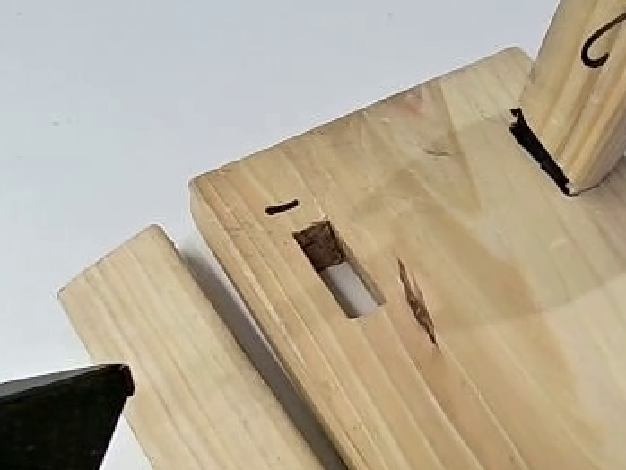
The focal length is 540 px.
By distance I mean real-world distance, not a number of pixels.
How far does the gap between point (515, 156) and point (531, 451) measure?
10.2cm

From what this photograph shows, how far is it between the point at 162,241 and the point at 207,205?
1.7 centimetres

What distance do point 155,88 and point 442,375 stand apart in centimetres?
16.5

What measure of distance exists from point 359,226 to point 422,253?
21 mm

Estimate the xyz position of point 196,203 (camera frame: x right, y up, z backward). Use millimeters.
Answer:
(-36, 9, -185)

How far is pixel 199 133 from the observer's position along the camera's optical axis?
230mm

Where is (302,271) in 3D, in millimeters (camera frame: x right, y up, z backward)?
(-3, -11, -166)

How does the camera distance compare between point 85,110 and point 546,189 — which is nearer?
point 546,189

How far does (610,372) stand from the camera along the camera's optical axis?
5.62 inches

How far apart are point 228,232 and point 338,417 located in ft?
0.220

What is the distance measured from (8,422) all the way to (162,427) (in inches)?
3.01

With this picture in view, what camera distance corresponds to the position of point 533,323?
0.152 metres

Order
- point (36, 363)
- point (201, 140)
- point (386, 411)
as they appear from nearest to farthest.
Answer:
1. point (386, 411)
2. point (36, 363)
3. point (201, 140)

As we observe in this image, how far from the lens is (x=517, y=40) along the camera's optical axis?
0.261 m

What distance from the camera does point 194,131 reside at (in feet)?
0.756

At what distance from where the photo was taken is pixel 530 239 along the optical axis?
169mm

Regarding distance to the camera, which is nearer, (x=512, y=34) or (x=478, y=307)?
(x=478, y=307)

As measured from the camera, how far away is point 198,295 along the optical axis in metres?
0.166

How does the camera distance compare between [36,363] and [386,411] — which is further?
[36,363]

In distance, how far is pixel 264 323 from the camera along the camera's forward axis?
162 millimetres

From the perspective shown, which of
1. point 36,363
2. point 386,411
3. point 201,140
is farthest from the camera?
point 201,140

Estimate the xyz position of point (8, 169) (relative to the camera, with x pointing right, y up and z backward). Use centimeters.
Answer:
(-10.5, 2.0, -22.1)

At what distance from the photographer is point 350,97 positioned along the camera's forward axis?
0.789ft
